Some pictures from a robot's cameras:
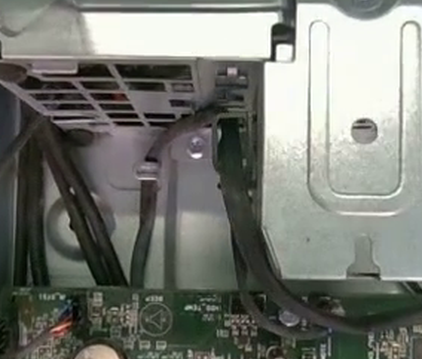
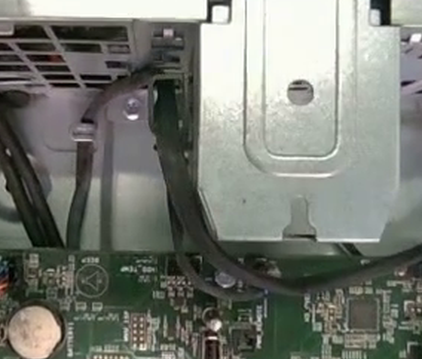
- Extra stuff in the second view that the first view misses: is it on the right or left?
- Right.
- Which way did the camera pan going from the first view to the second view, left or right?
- Right.
